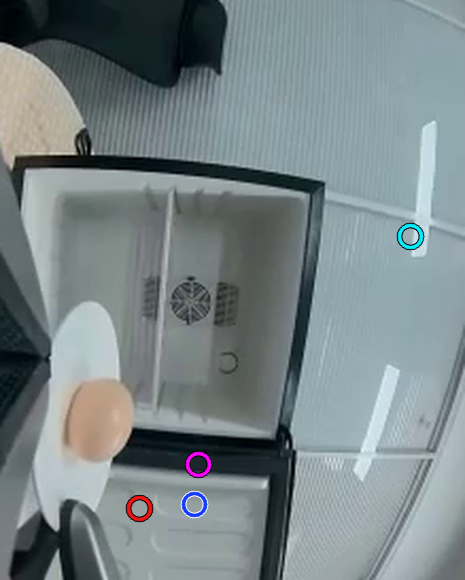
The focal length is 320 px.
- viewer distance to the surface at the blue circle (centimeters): 39.2
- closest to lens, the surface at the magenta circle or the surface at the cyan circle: surface at the magenta circle
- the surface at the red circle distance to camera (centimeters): 37.9
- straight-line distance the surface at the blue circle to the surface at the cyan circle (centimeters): 136.3
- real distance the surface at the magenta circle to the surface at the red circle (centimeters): 11.3
